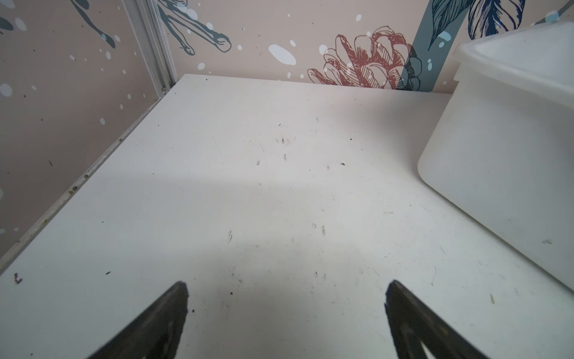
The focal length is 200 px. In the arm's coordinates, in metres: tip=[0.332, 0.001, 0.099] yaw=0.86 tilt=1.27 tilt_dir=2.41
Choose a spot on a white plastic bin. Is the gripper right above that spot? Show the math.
White plastic bin: pixel (497, 160)
Spot straight below the gripper: (277, 334)
Offset right in the image ≈ 0.198 m
Offset up in the image ≈ 0.109 m
Image right, in the arm's axes = (cos(yaw), sin(yaw)) = (cos(0.86), sin(0.86)) = (0.652, 0.758)
Image up, in the arm's axes = (-sin(yaw), cos(yaw)) = (-0.758, 0.652)
Move = offset right · image right + offset up · image up = 0.198 · (0.652, 0.758) + 0.109 · (-0.758, 0.652) = (0.046, 0.221) m
New position = tip + move = (0.332, 0.001) + (0.046, 0.221) = (0.378, 0.222) m
Distance to move = √(0.046² + 0.221²) = 0.226 m
Lined up (within 0.02 m)? 0.226 ≥ 0.02, so no
